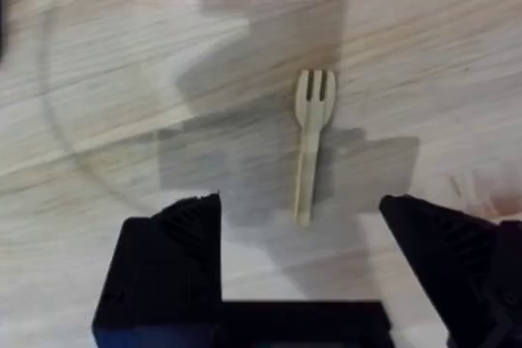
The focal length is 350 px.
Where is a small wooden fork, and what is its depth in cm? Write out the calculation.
Location: (315, 96)
Edges: (299, 224), (318, 70)
Size in pixels = sqrt((318 - 299)^2 + (224 - 70)^2) = 155 px
Real size: about 11.4 cm
Depth = focal length * real size / size in pixels = 350 * 11.4 / 155 = 25.7 cm
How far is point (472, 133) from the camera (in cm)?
24.2
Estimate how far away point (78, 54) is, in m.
0.233
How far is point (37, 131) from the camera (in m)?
0.254
